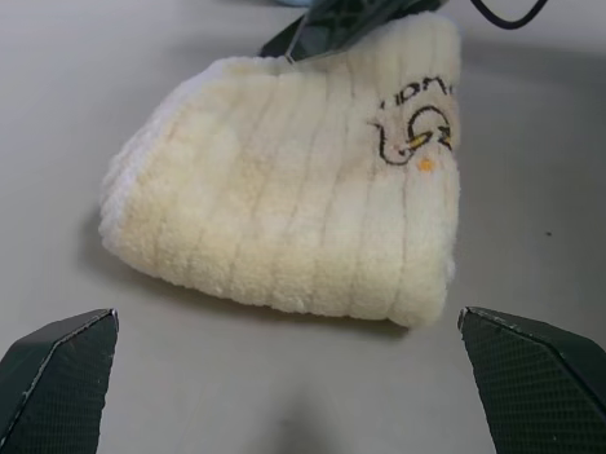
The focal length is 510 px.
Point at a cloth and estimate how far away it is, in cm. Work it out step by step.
Position in the image: (290, 188)
Endpoints: (111, 163), (457, 170)
Size in pixels = sqrt((457 - 111)^2 + (170 - 163)^2) = 346 px
Physical size ≈ 12.5 cm
Distance = focal length * physical size / size in pixels = 510 * 12.5 / 346 = 18.4 cm
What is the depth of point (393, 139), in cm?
19.5
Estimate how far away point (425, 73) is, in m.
0.208
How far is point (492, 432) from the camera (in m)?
0.092
